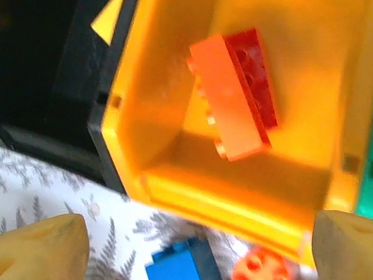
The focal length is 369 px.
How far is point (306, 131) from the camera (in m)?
0.224
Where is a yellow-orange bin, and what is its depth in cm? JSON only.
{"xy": [204, 184], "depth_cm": 21.1}
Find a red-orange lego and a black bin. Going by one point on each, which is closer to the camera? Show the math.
Red-orange lego: at (236, 94), depth ≈ 18.7 cm
Black bin: at (43, 24), depth ≈ 27.8 cm
Compare the depths: 18.7 < 27.8
Closer: red-orange lego
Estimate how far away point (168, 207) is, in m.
0.214
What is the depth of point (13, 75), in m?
0.263
